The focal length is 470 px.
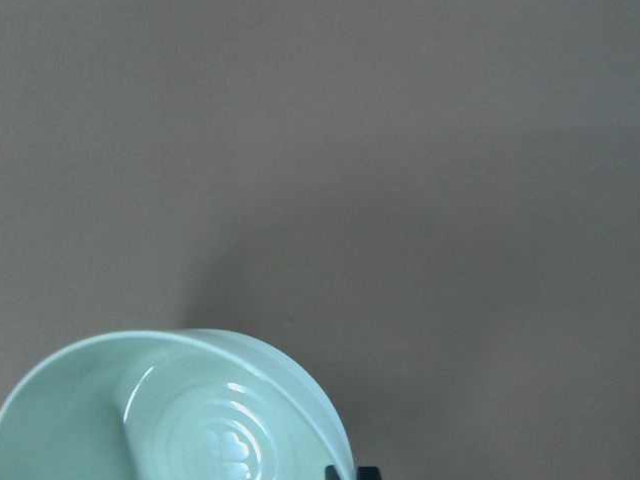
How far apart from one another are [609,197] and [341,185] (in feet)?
0.368

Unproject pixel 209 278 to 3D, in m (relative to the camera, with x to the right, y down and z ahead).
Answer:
(-0.046, 0.016, 0.195)

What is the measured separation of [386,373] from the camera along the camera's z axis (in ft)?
0.651

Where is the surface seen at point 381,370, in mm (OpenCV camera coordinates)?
(26, 55, 198)

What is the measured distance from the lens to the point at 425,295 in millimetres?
197

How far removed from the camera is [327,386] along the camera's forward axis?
19.8 cm

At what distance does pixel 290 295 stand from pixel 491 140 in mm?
105

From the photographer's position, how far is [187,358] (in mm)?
185

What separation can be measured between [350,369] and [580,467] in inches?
4.28

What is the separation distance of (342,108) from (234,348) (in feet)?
0.346

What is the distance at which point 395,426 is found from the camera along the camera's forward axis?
0.200 metres

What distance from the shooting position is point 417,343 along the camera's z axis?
7.80 inches

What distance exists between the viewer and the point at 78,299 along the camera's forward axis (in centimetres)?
19.4

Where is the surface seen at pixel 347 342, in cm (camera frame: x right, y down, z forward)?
(1.1, 4.3, 19.7)

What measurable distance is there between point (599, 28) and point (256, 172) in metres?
0.152

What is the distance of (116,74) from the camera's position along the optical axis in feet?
0.623

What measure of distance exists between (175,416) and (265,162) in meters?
0.108

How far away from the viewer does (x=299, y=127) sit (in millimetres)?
192
